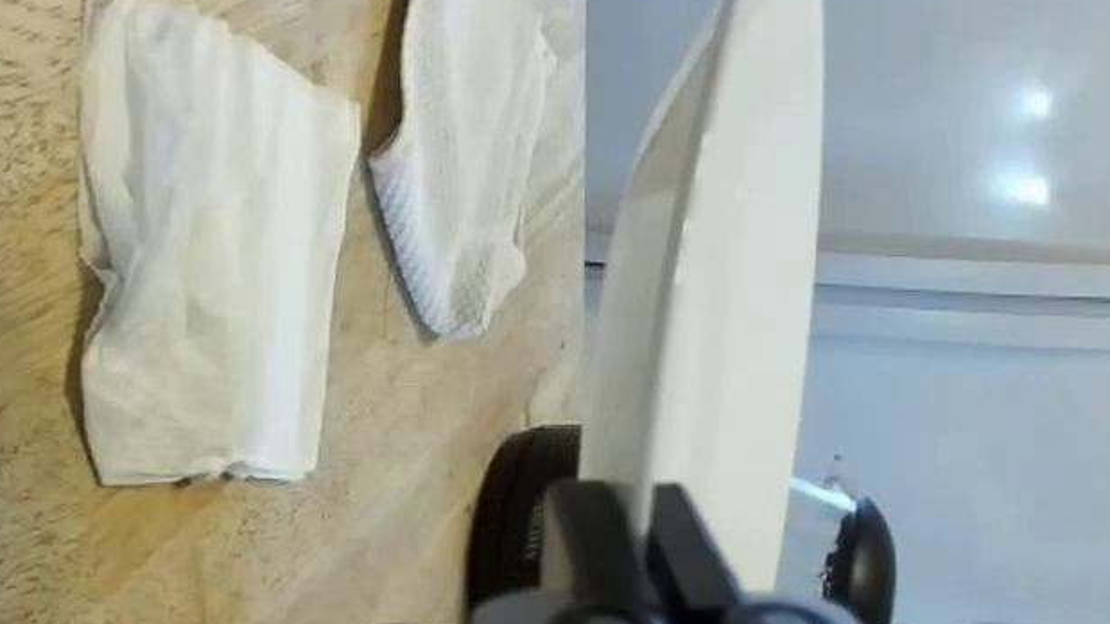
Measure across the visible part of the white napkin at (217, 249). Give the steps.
Actual span ≈ 14.2 cm
Opposite edges: (213, 476), (222, 26)
Span in pixels = √((222 − 213)² + (476 − 26)²) = 450 px
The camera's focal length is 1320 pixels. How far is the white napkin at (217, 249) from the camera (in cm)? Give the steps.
Depth = focal length × actual span ÷ span in pixels = 1320 × 14.2 ÷ 450 = 41.7 cm
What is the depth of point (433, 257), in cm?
58.5
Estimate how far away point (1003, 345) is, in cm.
162.4
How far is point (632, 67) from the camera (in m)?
1.635
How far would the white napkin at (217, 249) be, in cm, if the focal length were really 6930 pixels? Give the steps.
Depth = focal length × actual span ÷ span in pixels = 6930 × 14.2 ÷ 450 = 218.7 cm
